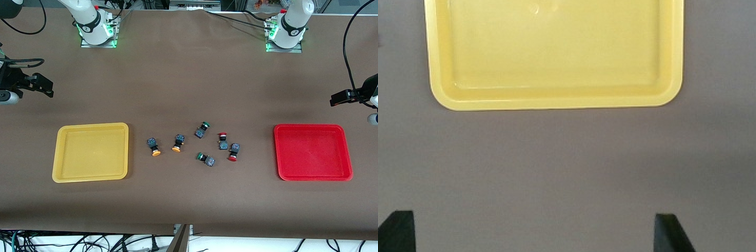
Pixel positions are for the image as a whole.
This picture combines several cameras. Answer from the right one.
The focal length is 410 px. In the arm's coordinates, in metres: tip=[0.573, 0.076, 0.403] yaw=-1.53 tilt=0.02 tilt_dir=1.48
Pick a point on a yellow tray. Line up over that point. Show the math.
Yellow tray: pixel (553, 93)
Where the gripper would land: (560, 82)
Gap right in the picture ≈ -0.010 m
Gap up in the picture ≈ -0.013 m
Picture right, in the arm's axes = (cos(yaw), sin(yaw)) = (cos(-1.53), sin(-1.53)) = (0.041, -0.999)
Picture up, in the arm's axes = (-sin(yaw), cos(yaw)) = (0.999, 0.041)
Move = gap right × picture right + gap up × picture up = -0.010 × (0.041, -0.999) + (-0.013) × (0.999, 0.041) = (-0.013, 0.009) m
Target = tip + move = (0.573, 0.076) + (-0.013, 0.009) = (0.560, 0.085) m
Distance to move = √((-0.013)² + 0.009²) = 0.016 m
Lined up already (within 0.02 m)? 0.016 < 0.02, so yes
